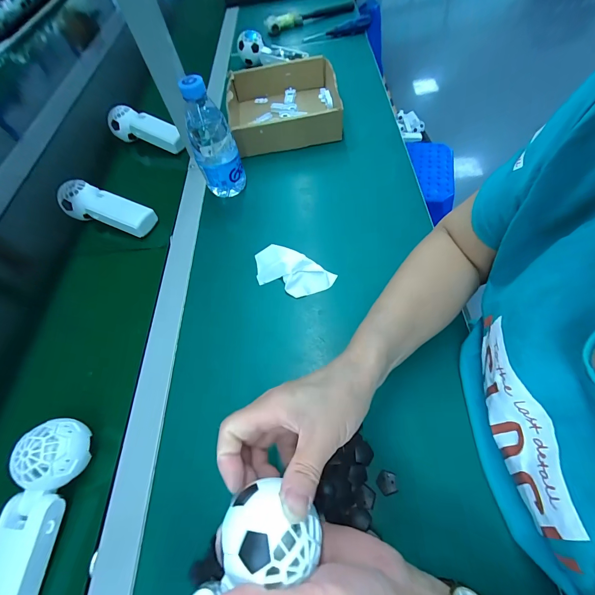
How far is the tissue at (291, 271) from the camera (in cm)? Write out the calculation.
Opposite edges: (254, 257), (332, 285)
Real size ≈ 11.0 cm
Size in the image = √((332 - 254)² + (285 - 257)²) = 83 px
Focal length ≈ 300 px
Distance = focal length × real size / size in the image = 300 × 11.0 / 83 = 39.8 cm
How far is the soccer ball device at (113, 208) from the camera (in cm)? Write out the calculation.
Opposite edges: (57, 190), (152, 229)
Real size ≈ 16.5 cm
Size in the image = √((152 - 57)² + (229 - 190)²) = 103 px
Distance = focal length × real size / size in the image = 300 × 16.5 / 103 = 48.1 cm
